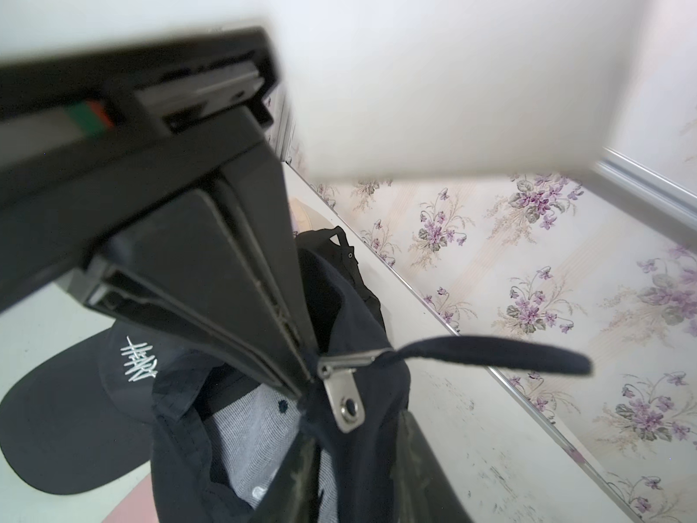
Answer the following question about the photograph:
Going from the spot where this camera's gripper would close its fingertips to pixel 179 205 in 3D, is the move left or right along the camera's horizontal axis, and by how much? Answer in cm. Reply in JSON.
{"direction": "left", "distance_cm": 3.7}

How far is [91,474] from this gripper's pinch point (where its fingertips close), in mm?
361

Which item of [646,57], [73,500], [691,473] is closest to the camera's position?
[73,500]

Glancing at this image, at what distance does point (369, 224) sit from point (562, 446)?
0.577m

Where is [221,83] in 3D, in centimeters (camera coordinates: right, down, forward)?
(-3.4, -4.4, 7.8)

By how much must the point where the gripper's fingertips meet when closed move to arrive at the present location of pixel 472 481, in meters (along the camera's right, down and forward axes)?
(0.178, 0.248, 0.329)

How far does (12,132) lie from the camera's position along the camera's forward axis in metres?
0.047

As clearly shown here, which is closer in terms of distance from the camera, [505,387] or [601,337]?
[601,337]

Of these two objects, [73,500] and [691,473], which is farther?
[691,473]

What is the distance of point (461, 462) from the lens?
438 millimetres

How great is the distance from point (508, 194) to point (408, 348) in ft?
1.769

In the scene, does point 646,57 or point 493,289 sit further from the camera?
point 493,289

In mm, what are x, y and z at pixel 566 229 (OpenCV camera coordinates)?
(366, -51, 485)

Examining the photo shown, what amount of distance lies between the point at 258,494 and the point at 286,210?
215 mm

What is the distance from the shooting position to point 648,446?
1.552 ft

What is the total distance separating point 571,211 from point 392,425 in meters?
0.528

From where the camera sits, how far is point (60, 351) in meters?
0.368

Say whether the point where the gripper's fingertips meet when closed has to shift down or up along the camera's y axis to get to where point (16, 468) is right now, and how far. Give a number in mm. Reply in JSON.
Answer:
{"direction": "down", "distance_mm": 132}

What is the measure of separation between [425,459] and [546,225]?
550mm

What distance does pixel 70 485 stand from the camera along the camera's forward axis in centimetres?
29.0

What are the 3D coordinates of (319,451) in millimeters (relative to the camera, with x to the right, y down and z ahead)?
(-8, 51, 85)

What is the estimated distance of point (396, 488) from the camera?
87mm

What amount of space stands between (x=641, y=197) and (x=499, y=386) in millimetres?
373

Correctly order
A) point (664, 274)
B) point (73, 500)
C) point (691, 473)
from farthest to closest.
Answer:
point (691, 473) > point (664, 274) > point (73, 500)

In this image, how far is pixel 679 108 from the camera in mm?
366

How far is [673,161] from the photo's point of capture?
14.95 inches

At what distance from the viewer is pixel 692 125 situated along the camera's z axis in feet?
1.188
